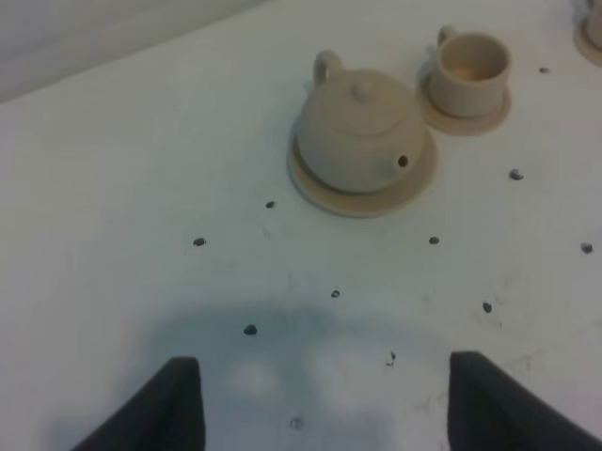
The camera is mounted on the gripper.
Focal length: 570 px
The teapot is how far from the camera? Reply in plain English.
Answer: Roughly 0.359m from the viewpoint.
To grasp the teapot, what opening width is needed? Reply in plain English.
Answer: Approximately 0.083m.
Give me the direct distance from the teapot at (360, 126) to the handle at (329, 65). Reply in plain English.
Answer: roughly 0.066m
